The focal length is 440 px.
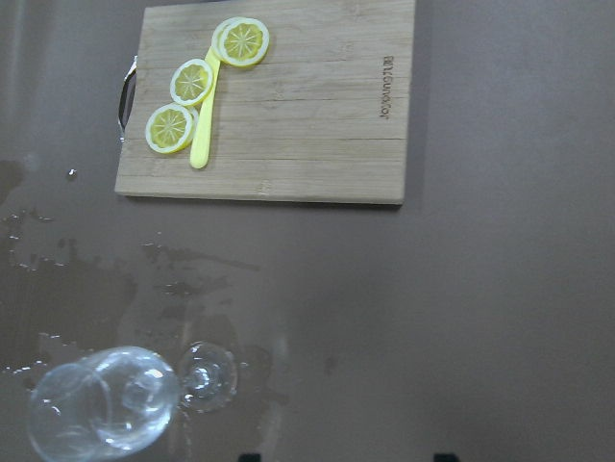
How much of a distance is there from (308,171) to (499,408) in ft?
0.938

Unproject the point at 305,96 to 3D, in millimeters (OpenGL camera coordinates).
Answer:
(-4, 143, -480)

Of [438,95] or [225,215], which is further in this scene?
[225,215]

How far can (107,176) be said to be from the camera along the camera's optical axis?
54.1cm

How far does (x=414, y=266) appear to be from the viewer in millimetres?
437

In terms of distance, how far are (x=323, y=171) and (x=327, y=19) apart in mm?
175

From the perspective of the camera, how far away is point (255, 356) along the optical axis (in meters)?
0.457

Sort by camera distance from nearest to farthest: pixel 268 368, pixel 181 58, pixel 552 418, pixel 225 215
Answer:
pixel 552 418
pixel 268 368
pixel 225 215
pixel 181 58

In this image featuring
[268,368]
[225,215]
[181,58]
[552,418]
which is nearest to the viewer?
[552,418]

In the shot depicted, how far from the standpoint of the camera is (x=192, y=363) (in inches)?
18.52

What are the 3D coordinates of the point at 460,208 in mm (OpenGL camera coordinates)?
(149, 21, -437)

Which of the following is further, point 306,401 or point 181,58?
point 181,58

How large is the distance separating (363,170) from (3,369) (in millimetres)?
480

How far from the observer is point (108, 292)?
51.1 centimetres

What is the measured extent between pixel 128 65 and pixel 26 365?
15.08 inches

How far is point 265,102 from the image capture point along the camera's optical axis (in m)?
0.490

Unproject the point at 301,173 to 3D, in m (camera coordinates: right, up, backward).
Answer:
(-0.008, 0.058, -0.465)

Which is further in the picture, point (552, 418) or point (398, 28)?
point (398, 28)

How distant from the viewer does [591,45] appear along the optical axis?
17.19 inches

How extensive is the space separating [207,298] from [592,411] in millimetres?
377

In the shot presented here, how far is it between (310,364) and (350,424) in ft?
0.219

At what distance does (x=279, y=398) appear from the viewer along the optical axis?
443 millimetres

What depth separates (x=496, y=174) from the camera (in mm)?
435
